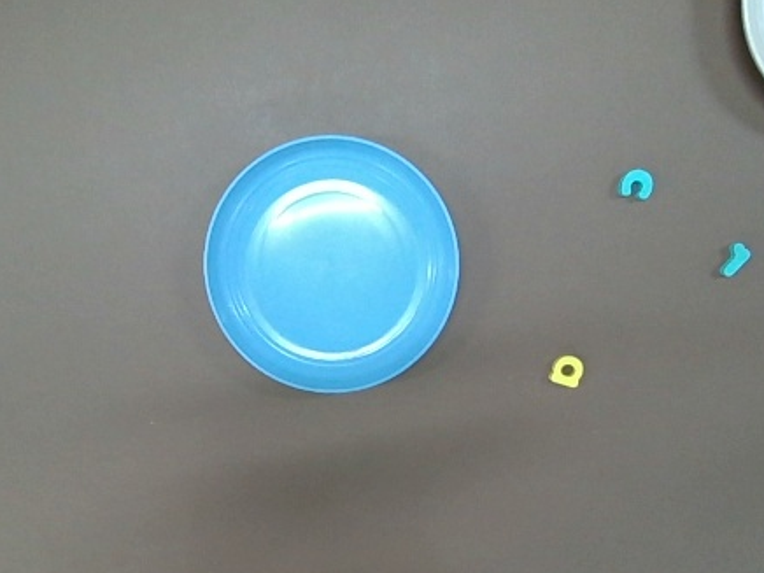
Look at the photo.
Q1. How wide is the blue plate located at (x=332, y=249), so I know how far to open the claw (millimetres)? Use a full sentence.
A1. Width-wise, the blue plate located at (x=332, y=249) comes in at 197 mm.

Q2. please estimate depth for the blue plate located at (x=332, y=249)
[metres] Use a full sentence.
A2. The blue plate located at (x=332, y=249) appears at a camera distance of 0.540 m.

